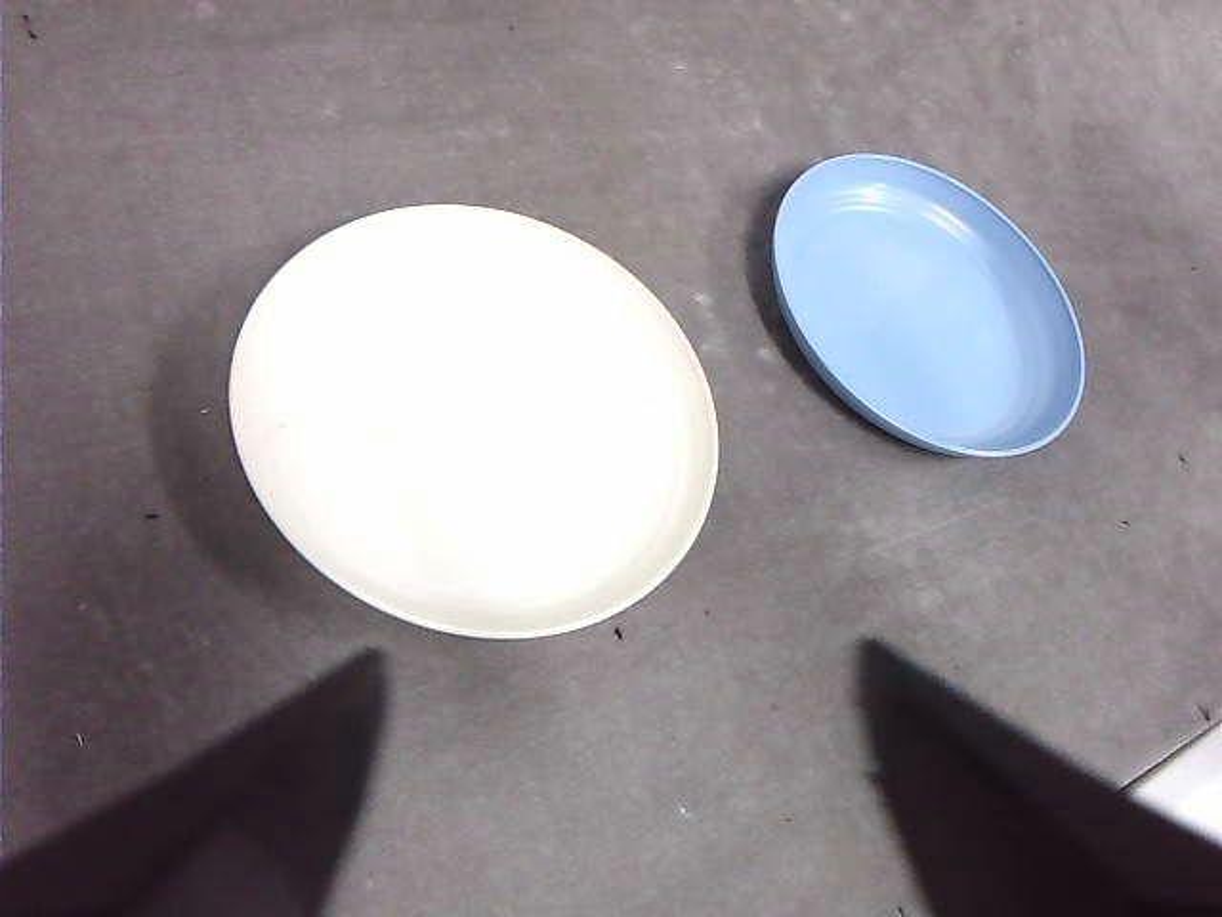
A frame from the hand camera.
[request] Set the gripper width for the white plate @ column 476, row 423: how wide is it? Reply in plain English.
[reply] The white plate @ column 476, row 423 measures 20.1 cm across.
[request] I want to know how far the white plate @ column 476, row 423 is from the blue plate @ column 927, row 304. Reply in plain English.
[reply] The actual distance between the white plate @ column 476, row 423 and the blue plate @ column 927, row 304 is close to 28.4 cm.
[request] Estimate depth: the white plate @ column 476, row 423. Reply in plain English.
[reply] The camera is separated from the white plate @ column 476, row 423 by 38.1 cm.
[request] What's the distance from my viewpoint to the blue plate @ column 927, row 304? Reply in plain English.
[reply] In this image, the depth of the blue plate @ column 927, row 304 is roughly 50.9 cm.
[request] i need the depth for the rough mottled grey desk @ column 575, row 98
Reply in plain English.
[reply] Judging by eye, the rough mottled grey desk is 49.1 cm from the camera.
